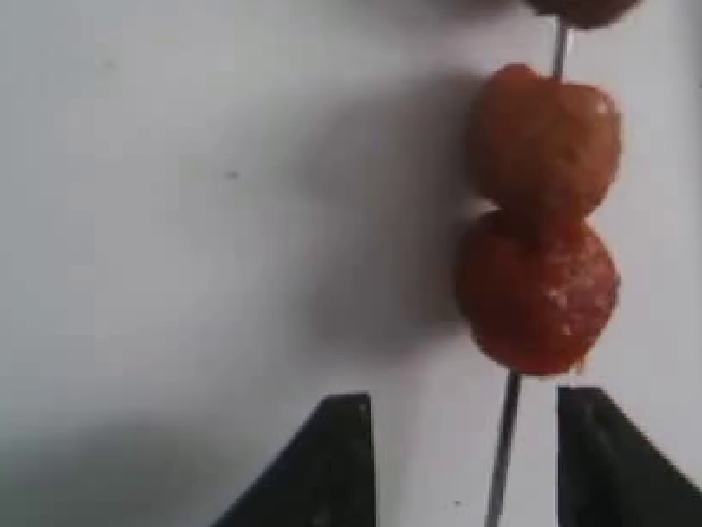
**Question:** Grasp planning: width of the dates?
**Answer:** 2.3 centimeters

**Question:** Which of these two is further from the camera: the dates, the skewer?
**Answer:** the skewer

**Question:** I need the actual distance from the skewer at (x=496, y=501) to the dates at (x=541, y=143), not the on-screen one.
**Answer:** 7.1 centimeters

